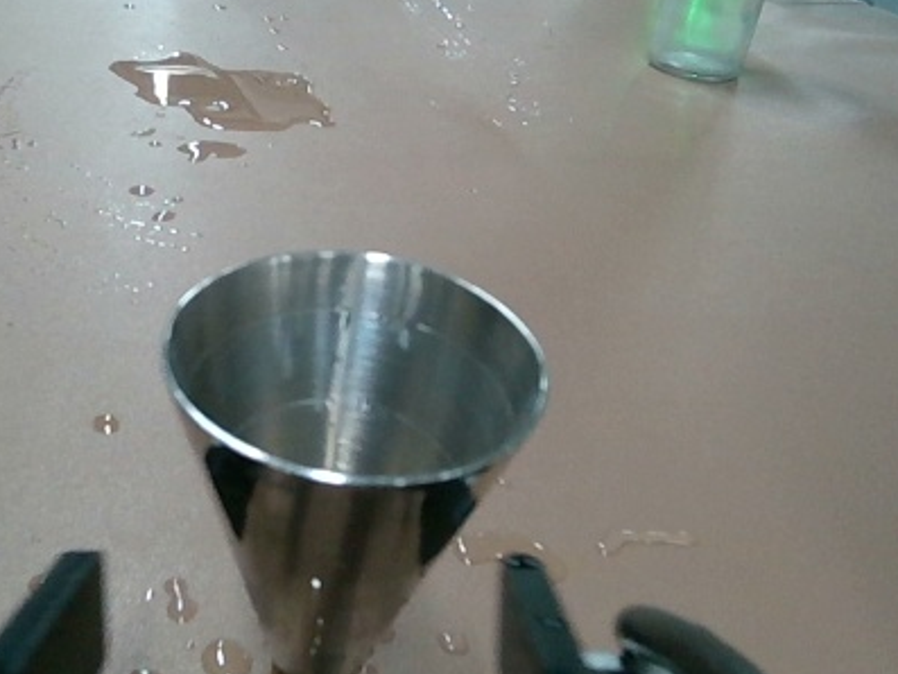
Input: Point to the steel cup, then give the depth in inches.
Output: <353, 458>, 5.1 inches
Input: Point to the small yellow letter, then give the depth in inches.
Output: not in the image
